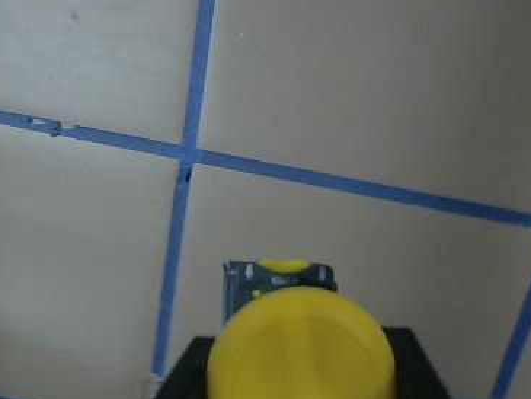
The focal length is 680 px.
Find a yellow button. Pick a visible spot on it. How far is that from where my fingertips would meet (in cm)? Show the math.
Where the fingertips would meet: at (295, 370), depth: about 16.0 cm
Yellow button: at (303, 363), depth: about 13.7 cm
Forward = object depth - fingertip depth = 13.7 - 16.0 = -2.3 cm
Right of the fingertips: about 0.0 cm
Down from the fingertips: about -1.0 cm
Distance = sqrt(forward^2 + right^2 + down^2) = sqrt((-2.3)^2 + 0.0^2 + (-1.0)^2) = 2.5 cm
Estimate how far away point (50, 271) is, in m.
0.502
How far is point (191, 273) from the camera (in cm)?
48.1
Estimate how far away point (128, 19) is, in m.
0.425
